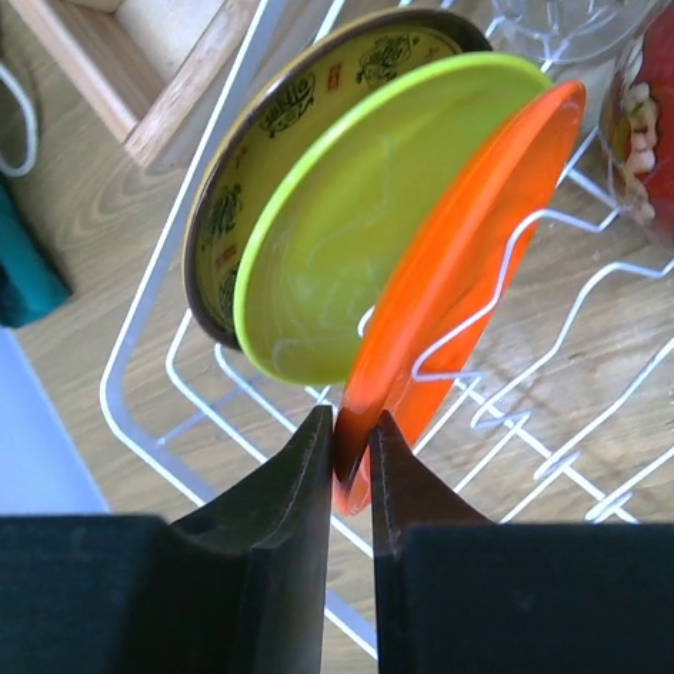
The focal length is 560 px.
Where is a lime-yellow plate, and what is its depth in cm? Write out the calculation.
Position in the image: (334, 229)
Edge pixels: (254, 363), (473, 52)
Size in pixels = sqrt((473 - 254)^2 + (363 - 52)^2) = 380 px
True size: about 12.6 cm
Depth = focal length * true size / size in pixels = 560 * 12.6 / 380 = 18.6 cm
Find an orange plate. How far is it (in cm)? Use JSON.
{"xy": [439, 257], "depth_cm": 13.8}
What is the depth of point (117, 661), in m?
0.034
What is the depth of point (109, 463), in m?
0.436
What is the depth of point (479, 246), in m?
0.186
